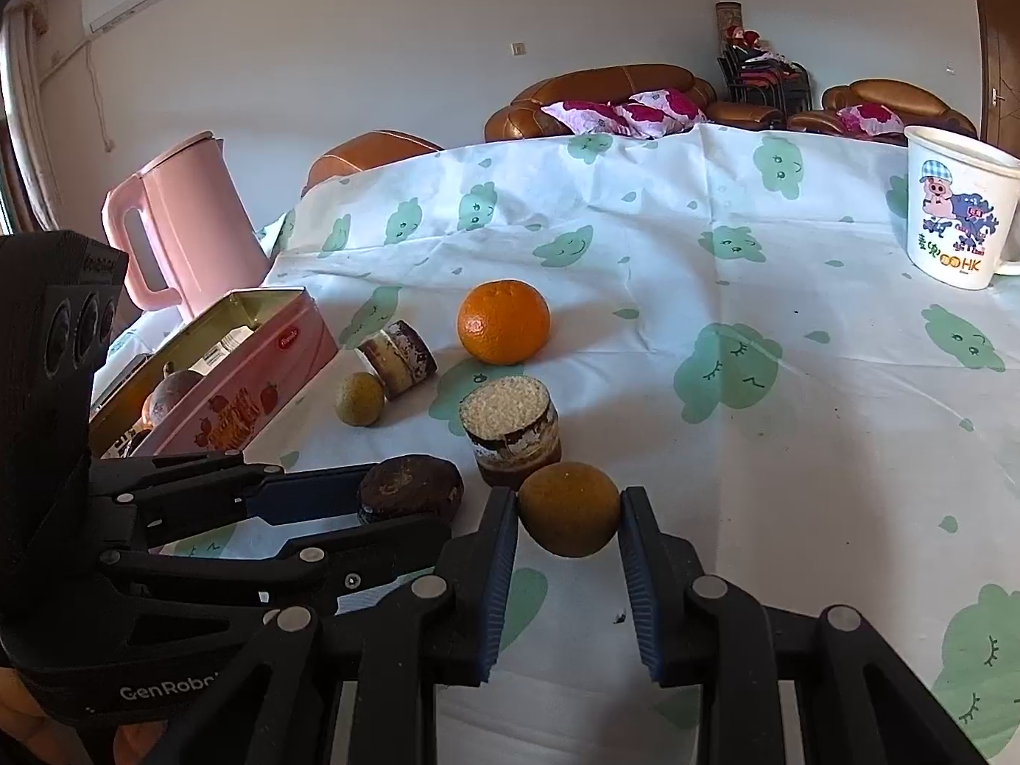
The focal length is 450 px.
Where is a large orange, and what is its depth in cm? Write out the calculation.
Position in the image: (503, 320)
Edges: (457, 322), (549, 322)
Apparent size = 549 - 457 = 92 px
Real size ~ 4.6 cm
Distance from the camera = focal length * real size / apparent size = 450 * 4.6 / 92 = 22.5 cm
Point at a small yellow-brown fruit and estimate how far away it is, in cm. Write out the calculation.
Position in the image: (568, 503)
Edges: (569, 462), (569, 556)
Apparent size = 556 - 462 = 94 px
Real size ~ 2.5 cm
Distance from the camera = focal length * real size / apparent size = 450 * 2.5 / 94 = 12.0 cm
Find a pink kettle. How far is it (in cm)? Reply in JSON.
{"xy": [208, 254], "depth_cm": 38.8}
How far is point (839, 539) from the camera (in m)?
0.121
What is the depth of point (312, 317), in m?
0.251
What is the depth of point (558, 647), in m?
0.115
